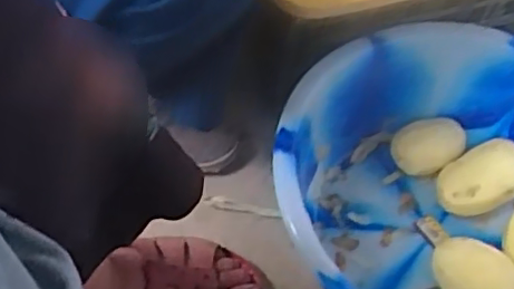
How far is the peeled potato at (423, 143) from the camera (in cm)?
75.8
